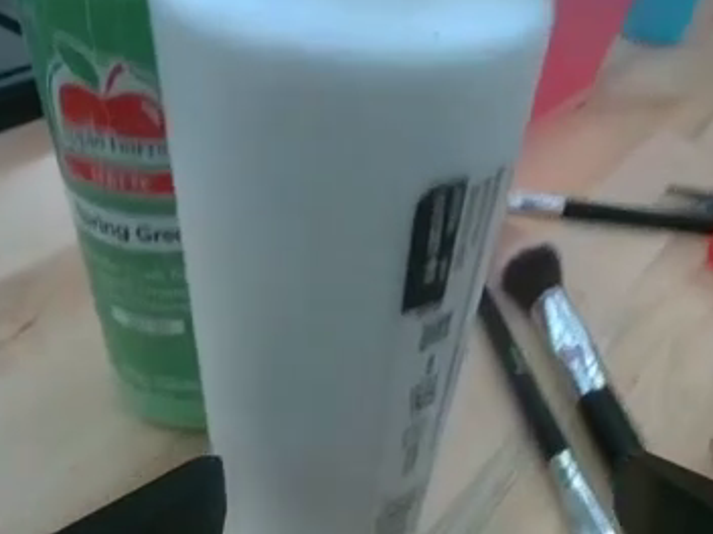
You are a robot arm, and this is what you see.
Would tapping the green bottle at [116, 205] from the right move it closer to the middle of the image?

no

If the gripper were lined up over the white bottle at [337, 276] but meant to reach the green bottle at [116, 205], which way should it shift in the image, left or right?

left

